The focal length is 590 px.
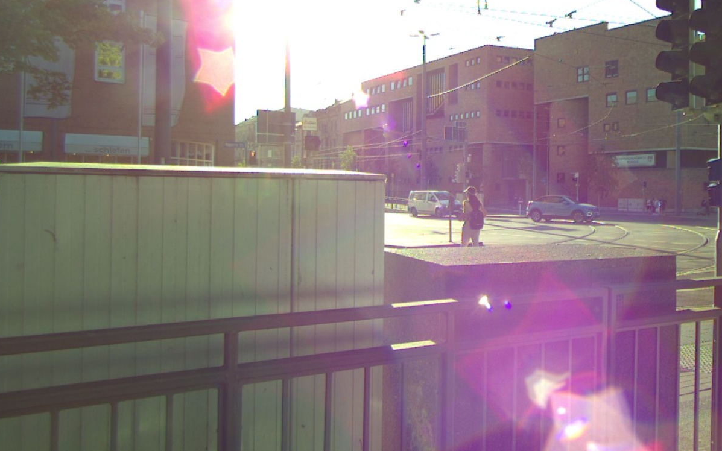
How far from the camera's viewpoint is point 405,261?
42.0 ft

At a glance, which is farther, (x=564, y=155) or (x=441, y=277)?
(x=564, y=155)

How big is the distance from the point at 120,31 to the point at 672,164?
5206 cm

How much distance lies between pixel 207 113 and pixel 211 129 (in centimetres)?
73

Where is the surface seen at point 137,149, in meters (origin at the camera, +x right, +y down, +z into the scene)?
(-9.47, -3.16, 26.56)

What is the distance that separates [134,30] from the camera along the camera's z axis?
43.5ft

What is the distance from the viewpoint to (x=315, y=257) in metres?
13.8

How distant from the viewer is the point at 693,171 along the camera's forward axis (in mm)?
58403

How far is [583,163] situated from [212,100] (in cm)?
4441

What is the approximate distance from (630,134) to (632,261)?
56.3 metres

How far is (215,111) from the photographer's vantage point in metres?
28.0

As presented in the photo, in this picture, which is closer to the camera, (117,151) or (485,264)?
(485,264)

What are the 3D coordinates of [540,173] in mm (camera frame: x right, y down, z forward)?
(20753, -5742, 66545)

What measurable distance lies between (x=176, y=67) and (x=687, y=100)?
20.9 meters

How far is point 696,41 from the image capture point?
178 inches

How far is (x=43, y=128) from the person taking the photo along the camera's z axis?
25486 mm

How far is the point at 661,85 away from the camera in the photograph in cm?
503

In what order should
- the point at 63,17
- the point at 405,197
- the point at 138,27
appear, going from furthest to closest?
1. the point at 405,197
2. the point at 63,17
3. the point at 138,27

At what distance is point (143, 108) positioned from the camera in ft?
73.8

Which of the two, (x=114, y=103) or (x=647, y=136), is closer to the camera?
(x=114, y=103)

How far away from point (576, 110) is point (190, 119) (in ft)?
181

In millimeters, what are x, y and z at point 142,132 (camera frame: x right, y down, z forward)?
(-9402, -3889, 26849)

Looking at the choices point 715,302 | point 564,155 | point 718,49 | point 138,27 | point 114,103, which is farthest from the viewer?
point 564,155
